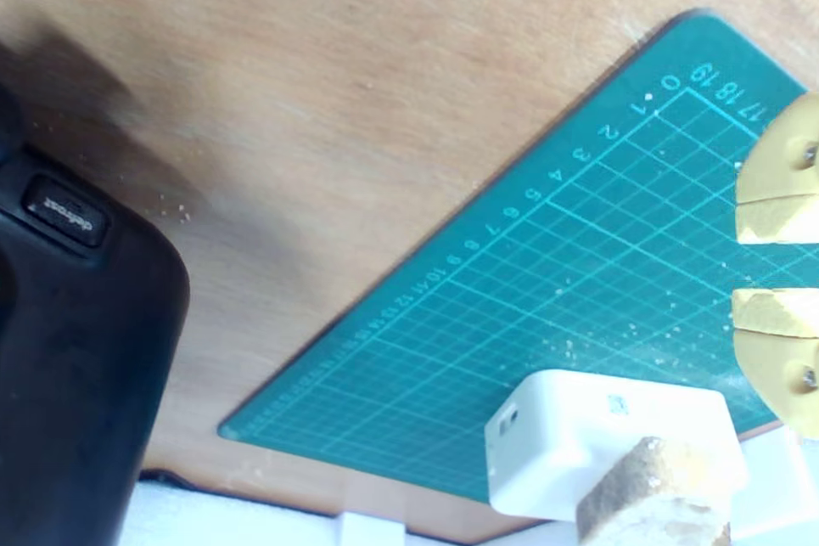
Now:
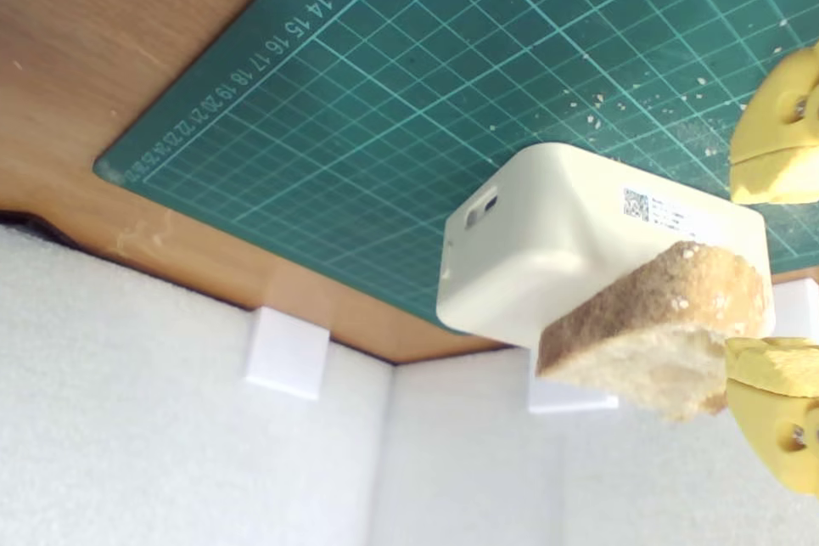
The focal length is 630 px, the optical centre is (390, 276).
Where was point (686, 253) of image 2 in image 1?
[649, 445]
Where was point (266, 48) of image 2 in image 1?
[342, 347]
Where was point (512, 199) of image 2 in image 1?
[527, 414]
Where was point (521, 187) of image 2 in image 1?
[532, 404]
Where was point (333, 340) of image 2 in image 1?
[408, 532]
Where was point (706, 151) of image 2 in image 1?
[656, 361]
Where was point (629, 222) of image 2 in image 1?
[616, 417]
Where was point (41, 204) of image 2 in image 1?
[172, 461]
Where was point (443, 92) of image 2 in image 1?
[463, 353]
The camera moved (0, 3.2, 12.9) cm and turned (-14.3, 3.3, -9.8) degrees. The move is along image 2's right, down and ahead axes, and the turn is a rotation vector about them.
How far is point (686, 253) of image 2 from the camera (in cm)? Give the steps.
Match in image 1: (649, 445)
Lens distortion: small
Without the rotation = (649, 445) rotated by (14.3, -3.3, 9.8) degrees = (581, 319)
Shift in x = 581 - 686 = -105 px
Pixels from centre = 581 - 390 = 191 px
Depth = (focal length × move right - pixels from centre × move ahead) / shift = (630 × 0 - 191 × 12.9) / (-105) = (0 - 2463.9) / (-105) = -2463.9 / (-105) = 23.5 cm
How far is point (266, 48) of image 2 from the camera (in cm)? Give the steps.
Match in image 1: (342, 347)
Lens distortion: small
Without the rotation = (342, 347) rotated by (14.3, -3.3, 9.8) degrees = (307, 177)
Shift in y = 177 - 48 = 129 px
Pixels from centre = 177 - 276 = -99 px
Depth = (focal length × move down - pixels from centre × move ahead) / shift = (630 × 3.2 - (-99) × 12.9) / 129 = (2016 - (-1277.1)) / 129 = 3293.1 / 129 = 25.5 cm
